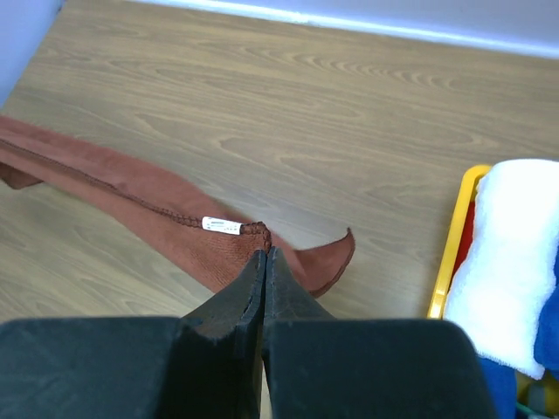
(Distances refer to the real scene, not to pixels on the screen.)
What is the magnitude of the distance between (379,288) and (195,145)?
0.354 m

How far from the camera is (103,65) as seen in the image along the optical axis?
67.5 cm

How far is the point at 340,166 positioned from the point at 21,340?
1.514 feet

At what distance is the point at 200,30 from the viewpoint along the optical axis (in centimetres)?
62.8

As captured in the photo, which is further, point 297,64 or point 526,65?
point 297,64

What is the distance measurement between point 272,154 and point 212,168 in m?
0.097

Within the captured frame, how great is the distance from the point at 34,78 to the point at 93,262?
467mm

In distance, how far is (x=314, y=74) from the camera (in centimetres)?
53.2

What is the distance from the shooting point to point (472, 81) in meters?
0.461

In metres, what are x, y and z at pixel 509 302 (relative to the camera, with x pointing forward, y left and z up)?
(0.283, -0.189, -0.075)

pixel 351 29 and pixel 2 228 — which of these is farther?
pixel 2 228

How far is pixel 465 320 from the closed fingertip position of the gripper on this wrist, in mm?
233

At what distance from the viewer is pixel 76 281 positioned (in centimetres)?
54.5

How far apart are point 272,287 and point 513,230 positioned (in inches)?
11.33

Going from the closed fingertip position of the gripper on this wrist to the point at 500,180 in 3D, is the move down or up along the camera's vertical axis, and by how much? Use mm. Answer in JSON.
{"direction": "up", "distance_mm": 49}

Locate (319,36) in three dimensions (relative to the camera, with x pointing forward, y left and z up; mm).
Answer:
(551, -61, 283)

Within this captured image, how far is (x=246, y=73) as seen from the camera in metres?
0.569

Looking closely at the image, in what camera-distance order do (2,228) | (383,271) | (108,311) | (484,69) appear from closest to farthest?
(383,271)
(484,69)
(108,311)
(2,228)

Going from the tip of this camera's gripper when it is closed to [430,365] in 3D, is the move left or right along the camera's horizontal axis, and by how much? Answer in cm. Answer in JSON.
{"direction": "right", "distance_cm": 1.9}

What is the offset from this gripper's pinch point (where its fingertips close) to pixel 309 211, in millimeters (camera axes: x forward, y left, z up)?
(320, -44, 20)

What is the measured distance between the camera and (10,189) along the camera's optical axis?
64.9 cm

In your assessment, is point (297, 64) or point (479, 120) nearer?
point (479, 120)

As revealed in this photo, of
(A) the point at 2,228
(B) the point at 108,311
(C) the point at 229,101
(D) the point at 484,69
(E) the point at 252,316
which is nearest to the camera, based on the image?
(E) the point at 252,316

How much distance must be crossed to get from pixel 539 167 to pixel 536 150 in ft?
0.455

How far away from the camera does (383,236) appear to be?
17.01 inches

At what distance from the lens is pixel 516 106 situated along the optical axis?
0.436 metres

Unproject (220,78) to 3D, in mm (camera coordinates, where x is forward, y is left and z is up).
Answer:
(581, 102, 225)
